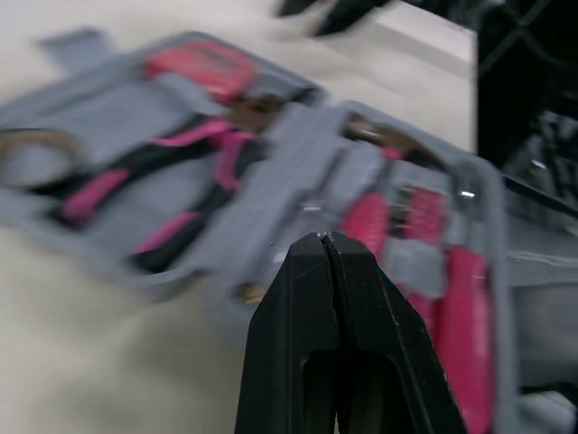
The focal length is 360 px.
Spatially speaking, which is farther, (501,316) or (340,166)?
(340,166)

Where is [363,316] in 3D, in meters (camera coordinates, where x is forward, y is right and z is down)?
(0.061, 0.013, 0.017)

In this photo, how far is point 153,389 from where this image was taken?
4.80 inches

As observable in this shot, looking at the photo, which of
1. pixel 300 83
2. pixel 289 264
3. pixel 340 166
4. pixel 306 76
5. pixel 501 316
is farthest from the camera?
pixel 306 76

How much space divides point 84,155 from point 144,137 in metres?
0.03

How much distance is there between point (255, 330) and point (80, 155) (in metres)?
0.14

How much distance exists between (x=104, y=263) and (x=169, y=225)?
29 mm

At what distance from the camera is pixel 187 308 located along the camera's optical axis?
144mm

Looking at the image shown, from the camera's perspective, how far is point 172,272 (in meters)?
0.14

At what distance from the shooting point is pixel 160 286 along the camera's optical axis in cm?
13.3

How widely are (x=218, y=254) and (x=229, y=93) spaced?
0.419 feet

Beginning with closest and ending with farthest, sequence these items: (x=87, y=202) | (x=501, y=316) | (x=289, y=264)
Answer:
(x=289, y=264) → (x=87, y=202) → (x=501, y=316)

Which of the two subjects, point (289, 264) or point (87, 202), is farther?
point (87, 202)

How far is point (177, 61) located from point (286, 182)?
0.12 m

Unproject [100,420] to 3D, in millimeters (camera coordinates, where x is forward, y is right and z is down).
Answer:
(112, -60, 64)

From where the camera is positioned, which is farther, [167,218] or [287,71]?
[287,71]

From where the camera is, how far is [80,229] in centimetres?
14.1

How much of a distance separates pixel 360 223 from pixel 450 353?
0.07 m

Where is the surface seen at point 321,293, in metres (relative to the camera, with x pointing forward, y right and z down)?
(0.066, 0.006, 0.014)

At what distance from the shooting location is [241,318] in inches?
5.12

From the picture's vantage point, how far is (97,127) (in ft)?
0.60

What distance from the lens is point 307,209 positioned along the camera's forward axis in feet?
0.61

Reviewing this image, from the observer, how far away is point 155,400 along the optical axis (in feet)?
0.39
